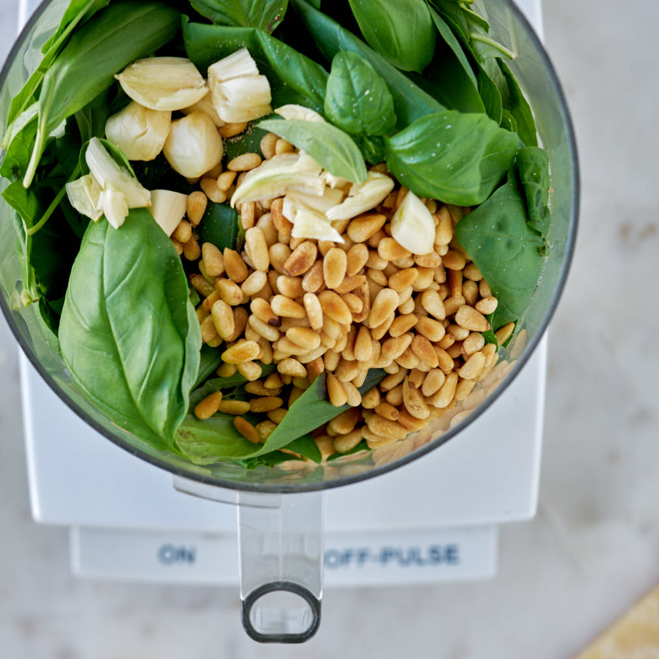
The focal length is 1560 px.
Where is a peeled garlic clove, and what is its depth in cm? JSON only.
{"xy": [163, 83], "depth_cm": 42.1}
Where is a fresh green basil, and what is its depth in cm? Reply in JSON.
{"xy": [131, 327], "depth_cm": 41.0}
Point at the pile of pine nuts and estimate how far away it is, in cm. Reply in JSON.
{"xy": [337, 316], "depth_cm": 42.6}
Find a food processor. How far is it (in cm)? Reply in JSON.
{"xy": [291, 494], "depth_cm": 47.7}
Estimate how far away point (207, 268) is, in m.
0.434
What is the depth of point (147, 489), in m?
0.539
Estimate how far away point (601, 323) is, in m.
0.603
